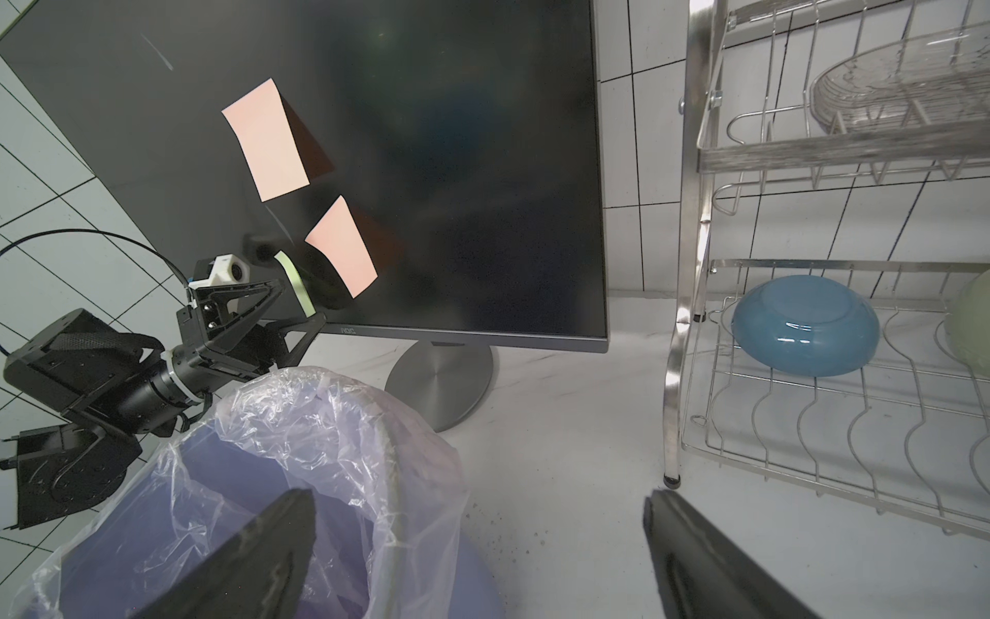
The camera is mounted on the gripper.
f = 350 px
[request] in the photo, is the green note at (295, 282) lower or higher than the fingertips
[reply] Higher
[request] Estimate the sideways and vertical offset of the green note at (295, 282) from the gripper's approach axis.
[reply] Left: 0.229 metres / down: 0.072 metres
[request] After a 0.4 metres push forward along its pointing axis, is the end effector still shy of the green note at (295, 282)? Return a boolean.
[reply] False
